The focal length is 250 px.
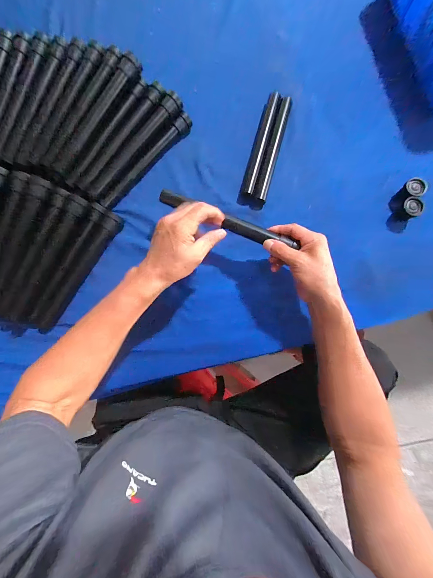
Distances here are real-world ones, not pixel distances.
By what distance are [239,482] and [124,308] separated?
24.7 centimetres

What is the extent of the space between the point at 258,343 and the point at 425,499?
1.300 metres

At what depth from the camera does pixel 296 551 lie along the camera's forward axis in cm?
20.8

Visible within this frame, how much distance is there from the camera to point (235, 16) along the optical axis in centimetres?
54.9

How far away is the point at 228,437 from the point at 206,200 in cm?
41.9

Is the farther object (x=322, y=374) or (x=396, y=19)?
(x=396, y=19)

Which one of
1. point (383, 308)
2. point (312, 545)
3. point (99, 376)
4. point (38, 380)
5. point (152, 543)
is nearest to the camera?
point (152, 543)

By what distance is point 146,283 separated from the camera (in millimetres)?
336

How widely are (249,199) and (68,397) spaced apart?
0.431 metres

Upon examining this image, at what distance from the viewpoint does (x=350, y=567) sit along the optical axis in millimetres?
203

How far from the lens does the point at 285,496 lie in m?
0.261

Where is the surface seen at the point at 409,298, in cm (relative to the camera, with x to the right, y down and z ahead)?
(33.1, 1.7, 42.3)

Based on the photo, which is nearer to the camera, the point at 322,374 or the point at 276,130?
the point at 322,374

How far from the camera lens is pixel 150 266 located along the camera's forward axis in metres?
0.335

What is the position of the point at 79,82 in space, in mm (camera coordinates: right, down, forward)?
(-248, -373, 447)

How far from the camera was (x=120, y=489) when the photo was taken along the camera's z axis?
229mm

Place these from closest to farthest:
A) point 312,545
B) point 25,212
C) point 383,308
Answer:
point 312,545 → point 25,212 → point 383,308

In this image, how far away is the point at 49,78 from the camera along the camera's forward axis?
453mm

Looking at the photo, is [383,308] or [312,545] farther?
[383,308]

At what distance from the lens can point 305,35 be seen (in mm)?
524

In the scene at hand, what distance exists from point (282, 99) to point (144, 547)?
25.78 inches

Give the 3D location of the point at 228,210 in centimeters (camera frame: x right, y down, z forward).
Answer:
(2.3, -15.3, 48.4)

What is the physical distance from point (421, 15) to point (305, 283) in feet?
1.874
